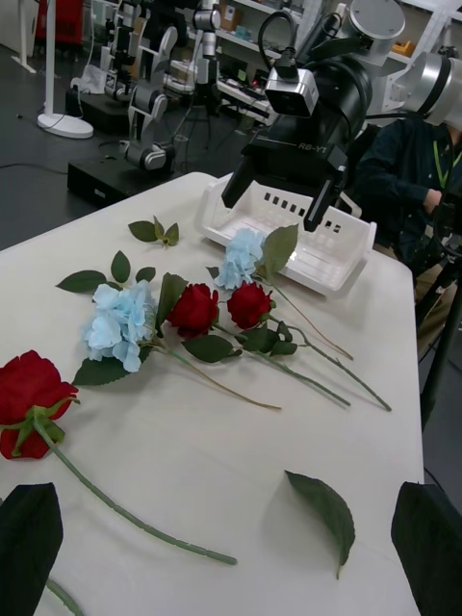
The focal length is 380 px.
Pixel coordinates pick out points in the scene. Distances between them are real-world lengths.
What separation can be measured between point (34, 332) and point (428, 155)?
136.5cm

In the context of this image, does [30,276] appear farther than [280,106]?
Yes

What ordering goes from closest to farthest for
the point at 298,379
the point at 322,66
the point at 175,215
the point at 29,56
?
the point at 322,66, the point at 298,379, the point at 175,215, the point at 29,56

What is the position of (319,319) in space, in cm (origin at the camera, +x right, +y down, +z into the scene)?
(17.6, 2.1, 73.8)

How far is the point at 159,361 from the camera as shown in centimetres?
53.0

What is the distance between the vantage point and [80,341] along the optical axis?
517mm

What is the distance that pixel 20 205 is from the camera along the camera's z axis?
2.13m

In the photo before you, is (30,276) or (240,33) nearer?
(30,276)

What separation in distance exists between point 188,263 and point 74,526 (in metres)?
0.51

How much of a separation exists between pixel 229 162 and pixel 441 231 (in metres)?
3.21

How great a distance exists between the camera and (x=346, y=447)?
0.51 m

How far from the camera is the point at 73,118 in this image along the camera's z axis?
3350 mm

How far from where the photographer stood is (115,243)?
0.73 m

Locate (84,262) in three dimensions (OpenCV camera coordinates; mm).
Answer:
(-252, -80, 657)

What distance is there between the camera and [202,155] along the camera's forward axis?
3.82 metres

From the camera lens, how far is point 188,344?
1.765 ft

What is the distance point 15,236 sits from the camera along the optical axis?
1901 millimetres

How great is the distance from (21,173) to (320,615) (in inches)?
109.37

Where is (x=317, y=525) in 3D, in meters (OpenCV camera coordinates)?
(0.097, 0.239, 0.412)

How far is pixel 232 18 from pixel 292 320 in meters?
5.96

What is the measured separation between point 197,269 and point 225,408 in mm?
332

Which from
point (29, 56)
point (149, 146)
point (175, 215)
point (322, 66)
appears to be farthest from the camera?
point (29, 56)

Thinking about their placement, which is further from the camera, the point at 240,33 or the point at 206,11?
the point at 240,33
